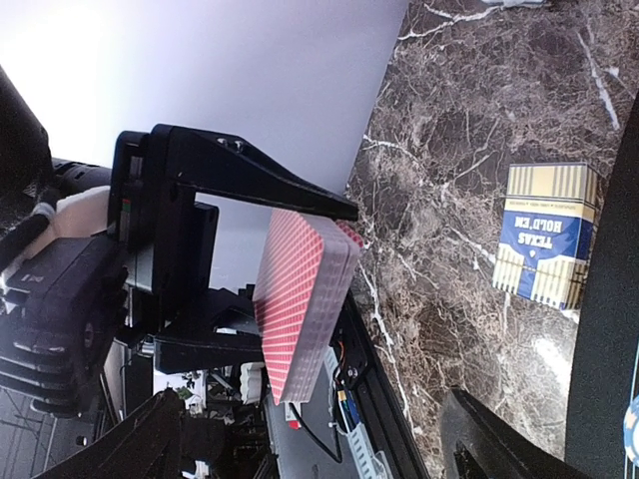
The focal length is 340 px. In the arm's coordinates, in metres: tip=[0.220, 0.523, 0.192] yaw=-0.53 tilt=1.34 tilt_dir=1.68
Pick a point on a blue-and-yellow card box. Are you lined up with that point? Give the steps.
Blue-and-yellow card box: at (551, 212)
Spot straight below the gripper: (311, 413)
Offset right in the image ≈ 0.011 m
Offset up in the image ≈ 0.098 m
Image right, in the arm's axes = (cos(yaw), sin(yaw)) = (cos(-0.53), sin(-0.53)) = (0.863, -0.506)
Image up, in the arm's axes = (-sin(yaw), cos(yaw)) = (0.506, 0.863)
Move = offset right * image right + offset up * image up = 0.011 * (0.863, -0.506) + 0.098 * (0.506, 0.863) = (0.059, 0.079) m
Target = tip + move = (0.220, 0.523) + (0.059, 0.079) = (0.279, 0.602) m
Distance to move = sqrt(0.059^2 + 0.079^2) = 0.099 m
Lined up (within 0.02 m)? 0.099 >= 0.02, so no
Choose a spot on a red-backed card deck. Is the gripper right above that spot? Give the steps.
Red-backed card deck: at (312, 251)
Spot straight below the gripper: (311, 413)
Offset right in the image ≈ 0.010 m
Offset up in the image ≈ 0.049 m
Image right, in the arm's axes = (cos(yaw), sin(yaw)) = (cos(-0.53), sin(-0.53)) = (0.863, -0.506)
Image up, in the arm's axes = (-sin(yaw), cos(yaw)) = (0.506, 0.863)
Move = offset right * image right + offset up * image up = 0.010 * (0.863, -0.506) + 0.049 * (0.506, 0.863) = (0.033, 0.037) m
Target = tip + move = (0.220, 0.523) + (0.033, 0.037) = (0.253, 0.560) m
Distance to move = sqrt(0.033^2 + 0.037^2) = 0.050 m
Lined up (within 0.02 m)? 0.050 >= 0.02, so no
